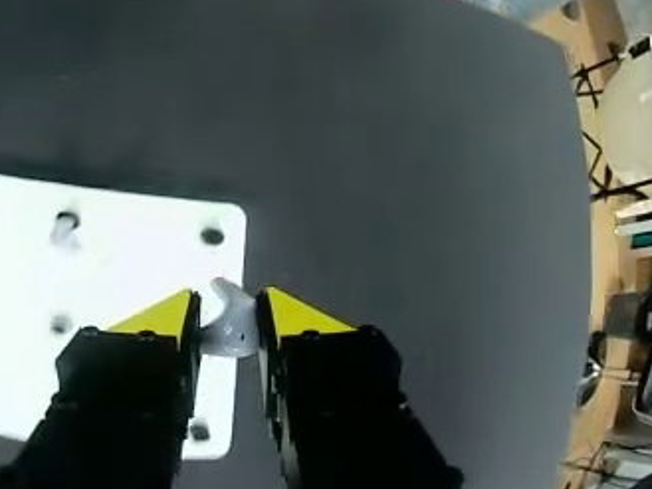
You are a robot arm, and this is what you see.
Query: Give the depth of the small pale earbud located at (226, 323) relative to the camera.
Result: 10.5 cm
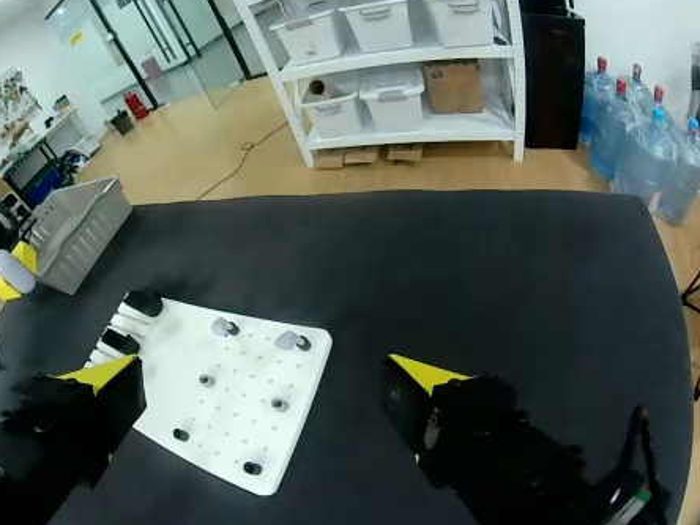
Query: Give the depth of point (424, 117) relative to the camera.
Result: 156.7 cm
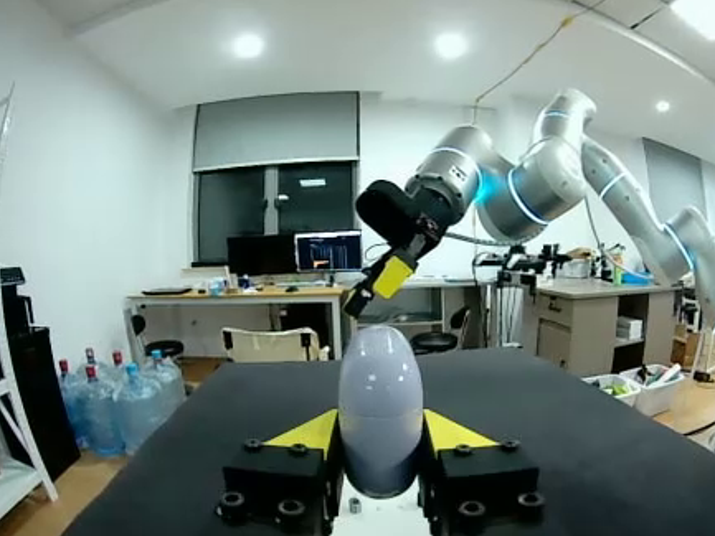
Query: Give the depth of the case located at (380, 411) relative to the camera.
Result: 8.7 cm
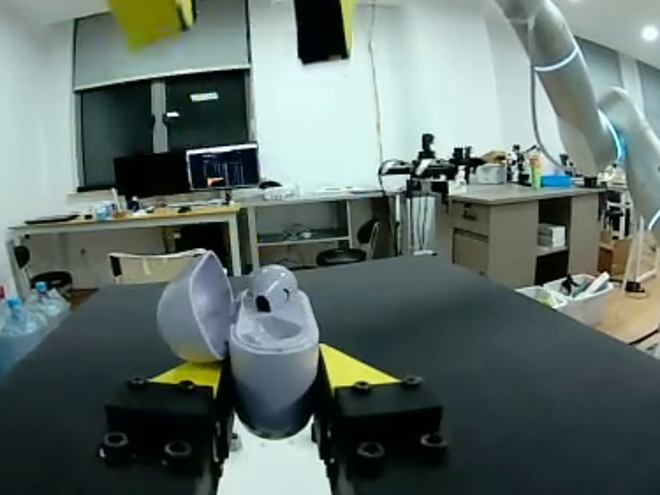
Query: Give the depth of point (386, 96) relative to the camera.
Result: 278.2 cm
